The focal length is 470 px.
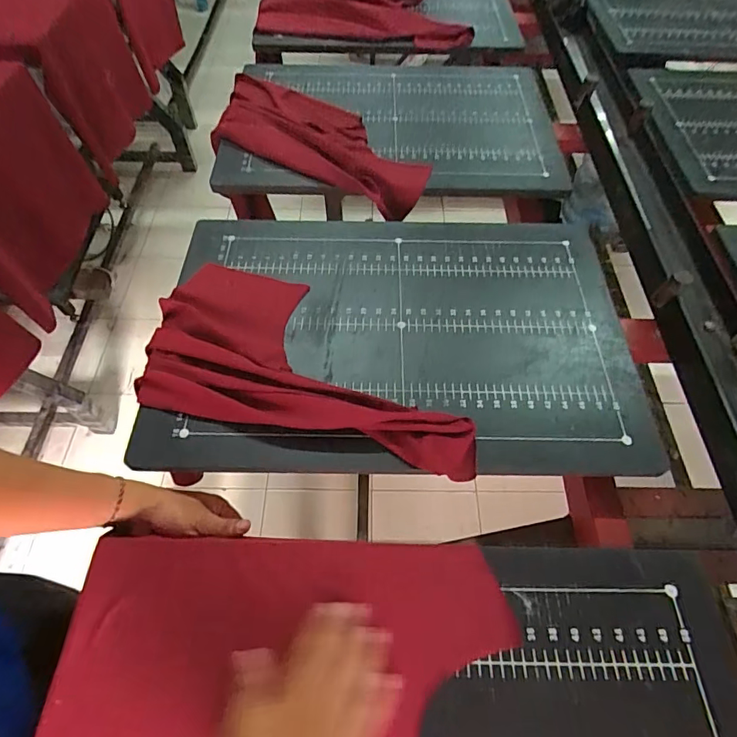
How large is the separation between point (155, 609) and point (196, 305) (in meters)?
0.368

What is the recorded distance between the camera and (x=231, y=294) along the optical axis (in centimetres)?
64.4

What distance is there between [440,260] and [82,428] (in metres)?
1.340

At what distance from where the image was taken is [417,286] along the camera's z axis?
0.658 m

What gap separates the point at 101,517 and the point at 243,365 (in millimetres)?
212

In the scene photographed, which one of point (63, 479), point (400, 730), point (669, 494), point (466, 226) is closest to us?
point (400, 730)

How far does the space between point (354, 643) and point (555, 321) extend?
17.82 inches

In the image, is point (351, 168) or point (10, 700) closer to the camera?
point (10, 700)

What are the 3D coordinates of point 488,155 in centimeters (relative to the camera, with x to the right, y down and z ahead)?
(21.0, -37.3, 81.7)

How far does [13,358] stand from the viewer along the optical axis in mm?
1021

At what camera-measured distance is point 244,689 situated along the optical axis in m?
0.386

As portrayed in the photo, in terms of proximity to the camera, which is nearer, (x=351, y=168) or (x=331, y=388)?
(x=331, y=388)

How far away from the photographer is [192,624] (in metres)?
0.418

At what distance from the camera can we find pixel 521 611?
0.436 meters

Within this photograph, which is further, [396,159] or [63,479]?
[396,159]

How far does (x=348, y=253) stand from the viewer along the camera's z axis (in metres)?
0.683

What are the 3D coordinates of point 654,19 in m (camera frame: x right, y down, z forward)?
(0.731, -0.892, 1.193)

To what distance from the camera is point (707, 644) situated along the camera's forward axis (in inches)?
16.57

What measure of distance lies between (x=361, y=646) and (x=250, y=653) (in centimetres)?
9.6

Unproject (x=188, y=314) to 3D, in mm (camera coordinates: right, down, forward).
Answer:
(-236, -70, 611)

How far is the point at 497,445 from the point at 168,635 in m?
0.374

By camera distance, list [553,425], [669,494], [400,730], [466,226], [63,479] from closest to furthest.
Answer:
1. [400,730]
2. [63,479]
3. [553,425]
4. [669,494]
5. [466,226]

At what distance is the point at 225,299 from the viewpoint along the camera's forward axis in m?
0.640
